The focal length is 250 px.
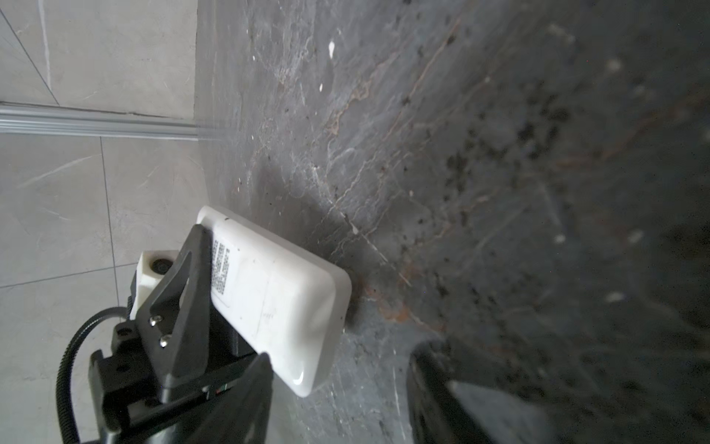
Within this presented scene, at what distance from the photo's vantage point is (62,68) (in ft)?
1.358

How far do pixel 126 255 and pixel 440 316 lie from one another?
62.0cm

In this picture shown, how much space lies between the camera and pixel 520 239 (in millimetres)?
61

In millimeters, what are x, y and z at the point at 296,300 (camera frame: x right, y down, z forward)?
(-18, 30, 103)

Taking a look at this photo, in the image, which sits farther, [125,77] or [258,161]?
[125,77]

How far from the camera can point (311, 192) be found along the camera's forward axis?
147mm

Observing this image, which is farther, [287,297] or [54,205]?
[54,205]

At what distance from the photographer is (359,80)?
0.333 feet

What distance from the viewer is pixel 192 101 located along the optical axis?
1.784 feet

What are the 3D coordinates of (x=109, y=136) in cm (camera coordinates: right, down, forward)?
(-49.7, -17.5, 53.4)

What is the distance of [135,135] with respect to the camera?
21.83 inches

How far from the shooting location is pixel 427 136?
3.10 inches

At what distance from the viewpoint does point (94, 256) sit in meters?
0.472

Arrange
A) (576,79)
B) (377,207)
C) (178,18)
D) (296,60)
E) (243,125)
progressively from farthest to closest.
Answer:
(178,18) → (243,125) → (296,60) → (377,207) → (576,79)

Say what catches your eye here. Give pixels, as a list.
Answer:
- black corrugated cable (63, 373)

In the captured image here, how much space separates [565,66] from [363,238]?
3.14 inches

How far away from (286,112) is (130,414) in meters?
0.181

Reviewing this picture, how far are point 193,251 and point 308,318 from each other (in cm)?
9.4
